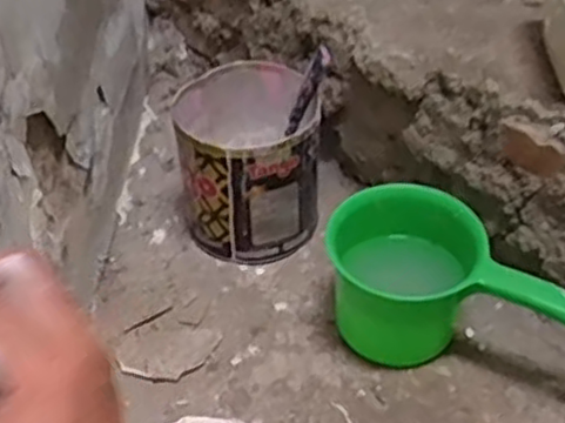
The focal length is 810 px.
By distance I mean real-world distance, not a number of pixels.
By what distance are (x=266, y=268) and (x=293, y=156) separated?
0.131 meters

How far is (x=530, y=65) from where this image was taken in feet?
2.482

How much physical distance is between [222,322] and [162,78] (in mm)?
402

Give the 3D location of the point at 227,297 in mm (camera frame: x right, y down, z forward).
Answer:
(-55, 87, 805)

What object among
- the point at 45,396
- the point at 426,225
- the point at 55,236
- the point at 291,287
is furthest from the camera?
the point at 291,287

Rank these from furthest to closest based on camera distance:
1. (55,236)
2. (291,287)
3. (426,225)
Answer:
(291,287) > (426,225) > (55,236)

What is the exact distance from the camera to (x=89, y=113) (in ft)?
2.580

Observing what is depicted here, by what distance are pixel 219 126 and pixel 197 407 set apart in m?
0.321

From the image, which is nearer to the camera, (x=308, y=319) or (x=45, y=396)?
(x=45, y=396)

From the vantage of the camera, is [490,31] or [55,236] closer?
[55,236]

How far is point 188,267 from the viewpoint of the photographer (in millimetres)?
845

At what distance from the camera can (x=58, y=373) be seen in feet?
1.009

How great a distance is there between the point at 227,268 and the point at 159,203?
0.129 metres

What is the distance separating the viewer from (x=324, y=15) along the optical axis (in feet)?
2.773

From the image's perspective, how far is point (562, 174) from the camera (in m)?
0.692

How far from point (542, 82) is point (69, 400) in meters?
0.547

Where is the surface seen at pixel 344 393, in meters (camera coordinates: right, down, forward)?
(0.056, 0.162, 0.713)

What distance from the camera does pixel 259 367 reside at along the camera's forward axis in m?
0.736

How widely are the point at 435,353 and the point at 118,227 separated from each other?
1.204ft

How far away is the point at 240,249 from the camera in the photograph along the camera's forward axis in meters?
0.827

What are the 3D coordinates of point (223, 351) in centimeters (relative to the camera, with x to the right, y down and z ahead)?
(-5.5, 13.1, 74.6)

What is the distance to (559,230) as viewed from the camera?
2.325 feet
